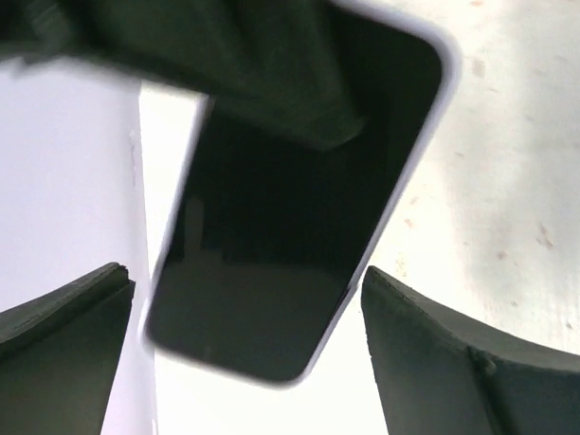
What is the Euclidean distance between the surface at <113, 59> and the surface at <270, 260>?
0.08 meters

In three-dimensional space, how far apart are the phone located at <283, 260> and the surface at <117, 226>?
0.60 meters

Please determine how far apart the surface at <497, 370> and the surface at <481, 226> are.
0.23 meters

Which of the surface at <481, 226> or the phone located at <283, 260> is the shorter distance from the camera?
The phone located at <283, 260>

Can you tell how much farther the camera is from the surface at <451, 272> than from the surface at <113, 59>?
0.19 meters

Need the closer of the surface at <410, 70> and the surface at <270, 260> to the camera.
The surface at <410, 70>

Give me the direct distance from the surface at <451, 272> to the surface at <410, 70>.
0.20 meters

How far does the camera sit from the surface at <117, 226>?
0.68 meters

